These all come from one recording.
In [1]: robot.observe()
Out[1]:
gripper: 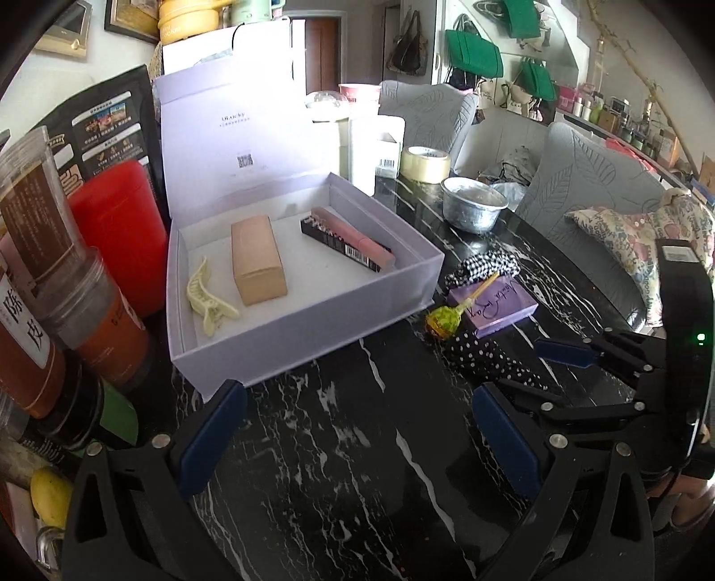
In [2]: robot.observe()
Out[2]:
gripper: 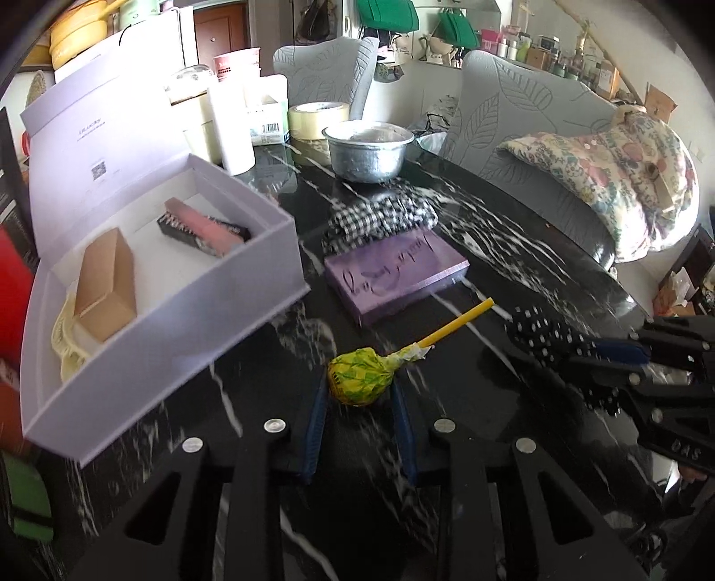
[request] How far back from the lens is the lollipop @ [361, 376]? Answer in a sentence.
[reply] The range from the camera to the lollipop @ [361, 376] is 10.9 cm.
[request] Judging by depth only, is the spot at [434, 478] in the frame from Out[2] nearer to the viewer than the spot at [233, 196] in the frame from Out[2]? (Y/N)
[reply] Y
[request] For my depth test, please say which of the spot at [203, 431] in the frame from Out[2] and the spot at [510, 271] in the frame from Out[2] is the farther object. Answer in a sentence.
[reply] Checking the spot at [203, 431] in the frame from Out[2] against the spot at [510, 271] in the frame from Out[2], the farther from the camera turns out to be the spot at [510, 271] in the frame from Out[2].
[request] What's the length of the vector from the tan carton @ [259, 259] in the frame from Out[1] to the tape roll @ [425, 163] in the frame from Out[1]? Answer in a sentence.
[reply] The 3D distance between the tan carton @ [259, 259] in the frame from Out[1] and the tape roll @ [425, 163] in the frame from Out[1] comes to 37.5 cm.
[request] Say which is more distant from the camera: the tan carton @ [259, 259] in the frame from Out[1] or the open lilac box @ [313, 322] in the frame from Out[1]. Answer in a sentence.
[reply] For the tan carton @ [259, 259] in the frame from Out[1] versus the open lilac box @ [313, 322] in the frame from Out[1], the deeper object is the tan carton.
